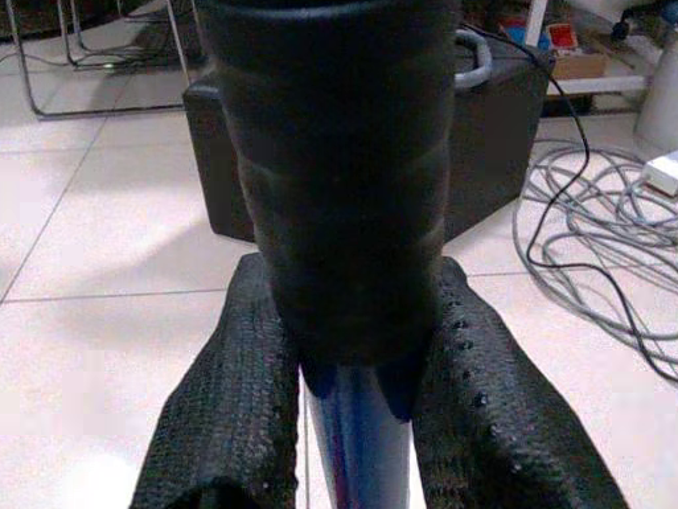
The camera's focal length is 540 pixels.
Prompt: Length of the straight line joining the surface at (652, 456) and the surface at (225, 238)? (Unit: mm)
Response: Roughly 792mm in a straight line.

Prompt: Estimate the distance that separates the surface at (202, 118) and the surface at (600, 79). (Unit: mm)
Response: Best guess: 986mm.

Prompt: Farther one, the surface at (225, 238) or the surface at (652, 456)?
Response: The surface at (225, 238) is the farther one.

